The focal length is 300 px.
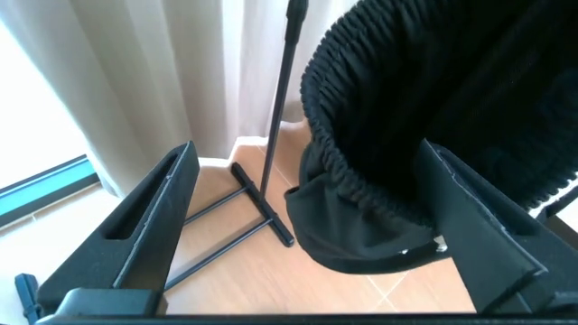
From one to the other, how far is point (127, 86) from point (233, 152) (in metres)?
0.573

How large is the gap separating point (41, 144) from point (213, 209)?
598 millimetres

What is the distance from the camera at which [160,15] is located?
66.9 centimetres

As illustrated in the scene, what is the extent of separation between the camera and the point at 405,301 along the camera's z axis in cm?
100.1

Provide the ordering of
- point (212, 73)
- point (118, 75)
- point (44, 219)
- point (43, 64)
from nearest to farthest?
point (43, 64), point (118, 75), point (212, 73), point (44, 219)

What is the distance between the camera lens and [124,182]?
2.945 ft

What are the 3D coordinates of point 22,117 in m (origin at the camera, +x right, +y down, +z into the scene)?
(-0.774, -0.134, 0.858)

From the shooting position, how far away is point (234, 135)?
1149mm

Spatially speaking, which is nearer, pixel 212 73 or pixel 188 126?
pixel 212 73

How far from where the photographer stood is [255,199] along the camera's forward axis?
1132 millimetres

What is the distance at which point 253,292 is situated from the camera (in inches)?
37.75

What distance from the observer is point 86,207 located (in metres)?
1.037

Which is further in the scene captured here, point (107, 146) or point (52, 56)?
point (107, 146)

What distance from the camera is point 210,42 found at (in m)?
0.744

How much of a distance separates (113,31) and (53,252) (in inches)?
30.00

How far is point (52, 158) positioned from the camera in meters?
1.019

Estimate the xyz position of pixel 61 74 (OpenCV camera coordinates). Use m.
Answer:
(-0.441, -0.175, 0.575)

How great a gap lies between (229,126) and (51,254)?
704 millimetres

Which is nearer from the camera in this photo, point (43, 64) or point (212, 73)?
point (43, 64)

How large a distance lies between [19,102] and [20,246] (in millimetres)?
463

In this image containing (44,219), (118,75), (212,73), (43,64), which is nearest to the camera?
(43,64)

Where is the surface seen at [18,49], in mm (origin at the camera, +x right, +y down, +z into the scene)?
(-455, -195, 498)

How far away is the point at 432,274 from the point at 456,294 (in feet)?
0.323
